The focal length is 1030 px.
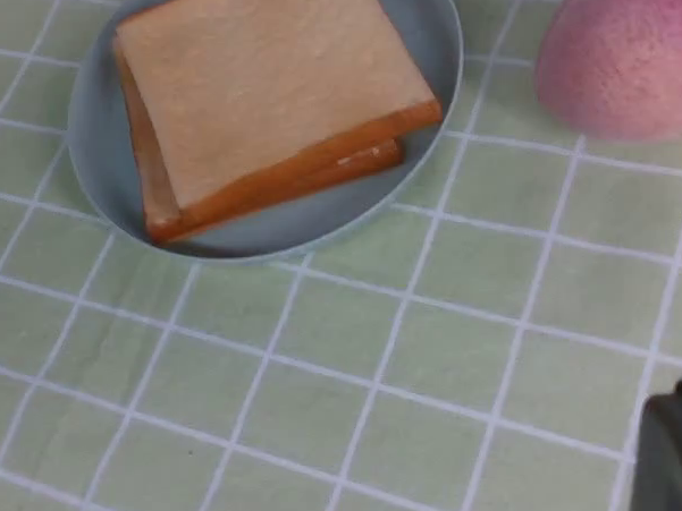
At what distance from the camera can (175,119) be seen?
448 millimetres

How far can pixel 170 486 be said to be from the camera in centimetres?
41.0

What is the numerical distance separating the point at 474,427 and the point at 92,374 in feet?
0.542

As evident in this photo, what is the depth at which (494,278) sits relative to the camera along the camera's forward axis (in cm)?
41.6

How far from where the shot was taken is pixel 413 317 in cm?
41.8

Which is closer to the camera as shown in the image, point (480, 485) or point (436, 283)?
point (480, 485)

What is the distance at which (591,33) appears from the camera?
378mm

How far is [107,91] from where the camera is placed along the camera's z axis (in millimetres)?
492

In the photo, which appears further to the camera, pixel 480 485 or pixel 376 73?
pixel 376 73

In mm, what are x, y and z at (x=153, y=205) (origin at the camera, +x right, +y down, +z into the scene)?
(-81, -22, 441)

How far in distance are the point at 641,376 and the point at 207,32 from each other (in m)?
0.239

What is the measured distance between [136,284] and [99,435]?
0.224ft

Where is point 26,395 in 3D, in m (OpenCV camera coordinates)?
(-0.136, 0.061, 0.444)

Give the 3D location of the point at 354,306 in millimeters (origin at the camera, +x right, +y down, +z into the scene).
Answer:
(6, 21, 426)

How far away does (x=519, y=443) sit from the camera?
1.264ft

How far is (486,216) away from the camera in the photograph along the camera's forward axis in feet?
1.407

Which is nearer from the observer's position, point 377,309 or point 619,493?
point 619,493

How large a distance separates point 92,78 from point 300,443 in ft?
0.686

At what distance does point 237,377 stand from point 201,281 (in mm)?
50

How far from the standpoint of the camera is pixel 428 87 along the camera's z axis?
1.384ft

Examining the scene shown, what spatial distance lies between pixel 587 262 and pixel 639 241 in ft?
0.070
